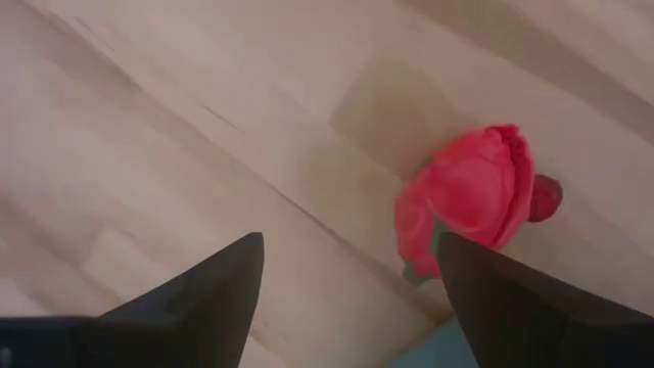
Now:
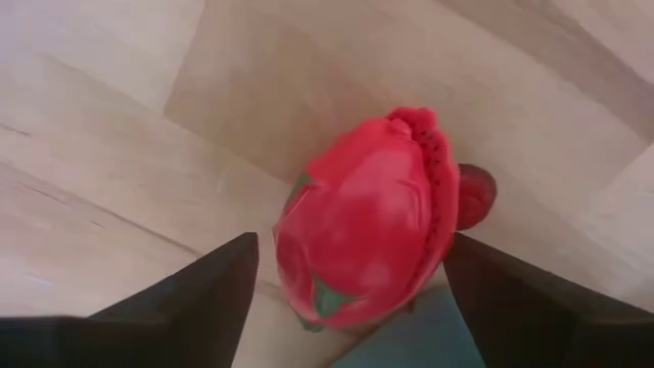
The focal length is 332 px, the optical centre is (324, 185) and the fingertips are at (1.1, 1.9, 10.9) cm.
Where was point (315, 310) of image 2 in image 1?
[429, 250]
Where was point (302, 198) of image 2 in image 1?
[427, 171]
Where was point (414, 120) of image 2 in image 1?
[503, 131]
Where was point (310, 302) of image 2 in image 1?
[426, 240]
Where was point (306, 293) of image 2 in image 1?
[423, 234]
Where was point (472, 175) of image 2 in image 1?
[543, 179]
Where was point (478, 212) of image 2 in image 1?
[547, 207]
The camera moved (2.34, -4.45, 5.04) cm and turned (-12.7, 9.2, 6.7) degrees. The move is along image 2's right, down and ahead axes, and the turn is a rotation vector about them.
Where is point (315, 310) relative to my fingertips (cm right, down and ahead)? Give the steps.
In image 1: (429, 250)
Lens distortion: small
With the camera's turn undone = (429, 250) rotated by (12.7, -9.2, -6.7) degrees = (374, 166)
Parallax in y = 166 - 310 = -144 px
Pixels from centre = 166 - 185 = -19 px
Depth = (focal length × move down - pixels from centre × move ahead) / parallax = (332 × (-4.45) - (-19) × 5.04) / (-144) = (-1477.4 - (-95.76)) / (-144) = -1381.64 / (-144) = 9.6 cm
Right of the camera = (x - centre x) × depth / focal length = (315 - 324) × 9.6 / 332 = -0.3 cm
Down from the camera = (y - centre y) × depth / focal length = (310 - 185) × 9.6 / 332 = 3.6 cm
From the fingertips = (right, down, depth) - fingertips = (-0.3, 3.6, 9.6) - (1.1, 1.9, 10.9) = (-1.4, 1.7, -1.3) cm
If I closed now, would that point be between the fingertips? maybe
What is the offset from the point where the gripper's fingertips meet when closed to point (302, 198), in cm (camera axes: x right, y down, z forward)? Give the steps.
In image 1: (427, 171)
Lens distortion: small
With the camera's turn undone = (427, 171) rotated by (12.7, -9.2, -6.7) degrees = (367, 88)
Parallax in y = 88 - 198 = -110 px
Pixels from centre = 88 - 185 = -97 px
Depth = (focal length × move down - pixels from centre × move ahead) / parallax = (332 × (-4.45) - (-97) × 5.04) / (-110) = (-1477.4 - (-488.88)) / (-110) = -988.52 / (-110) = 9.0 cm
Right of the camera = (x - centre x) × depth / focal length = (302 - 324) × 9.0 / 332 = -0.6 cm
Down from the camera = (y - centre y) × depth / focal length = (198 - 185) × 9.0 / 332 = 0.4 cm
From the fingertips = (right, down, depth) - fingertips = (-0.6, 0.4, 9.0) - (1.1, 1.9, 10.9) = (-1.7, -1.5, -1.9) cm
If I closed now, would that point be between the fingertips? no
